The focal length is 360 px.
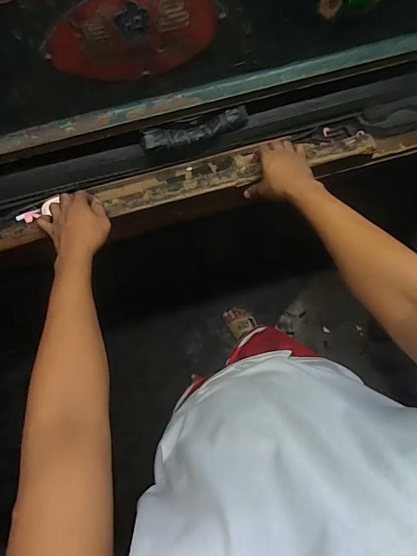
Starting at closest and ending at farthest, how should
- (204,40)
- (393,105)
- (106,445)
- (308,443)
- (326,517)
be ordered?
(326,517)
(308,443)
(106,445)
(204,40)
(393,105)

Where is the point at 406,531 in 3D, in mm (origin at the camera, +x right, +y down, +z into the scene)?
(101, 129, 182)

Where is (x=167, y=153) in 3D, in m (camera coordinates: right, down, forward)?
(-0.073, -0.222, 0.637)

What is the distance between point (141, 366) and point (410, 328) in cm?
125.0

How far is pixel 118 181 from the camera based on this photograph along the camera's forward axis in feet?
2.122

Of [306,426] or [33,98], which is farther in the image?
[33,98]

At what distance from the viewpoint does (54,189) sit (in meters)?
0.621

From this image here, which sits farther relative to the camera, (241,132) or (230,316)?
(230,316)

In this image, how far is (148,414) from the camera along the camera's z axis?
143.9cm

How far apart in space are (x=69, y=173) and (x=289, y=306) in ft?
3.747

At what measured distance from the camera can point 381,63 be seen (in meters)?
0.600

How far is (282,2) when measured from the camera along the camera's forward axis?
1.525 ft

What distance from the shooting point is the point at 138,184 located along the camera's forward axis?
656 mm

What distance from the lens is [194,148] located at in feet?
2.063

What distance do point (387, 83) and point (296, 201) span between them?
31.5 centimetres

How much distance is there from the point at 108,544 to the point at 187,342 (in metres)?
1.232

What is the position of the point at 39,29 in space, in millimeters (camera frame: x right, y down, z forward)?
(-198, -292, 419)

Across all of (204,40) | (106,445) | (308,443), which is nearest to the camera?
(308,443)

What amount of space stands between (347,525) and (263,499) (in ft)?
0.190

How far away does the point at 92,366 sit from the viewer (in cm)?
39.8

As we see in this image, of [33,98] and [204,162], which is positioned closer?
[33,98]

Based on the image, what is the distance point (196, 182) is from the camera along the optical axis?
616 millimetres

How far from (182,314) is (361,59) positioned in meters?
1.106
